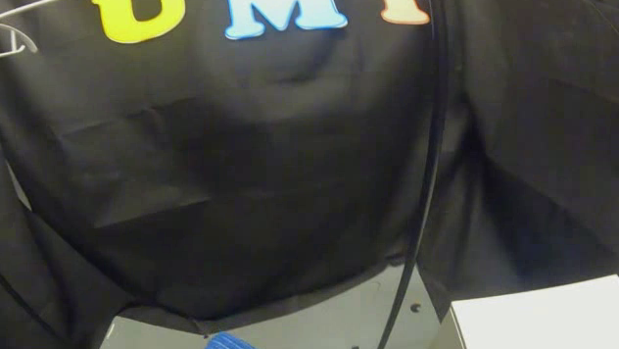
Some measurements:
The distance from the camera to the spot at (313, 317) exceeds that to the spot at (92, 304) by 29.0 centimetres.
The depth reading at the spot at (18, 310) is 53.7 centimetres.
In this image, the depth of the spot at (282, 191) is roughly 96.9 centimetres.
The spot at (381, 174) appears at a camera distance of 106.0 centimetres.
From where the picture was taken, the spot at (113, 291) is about 99.4 centimetres away.
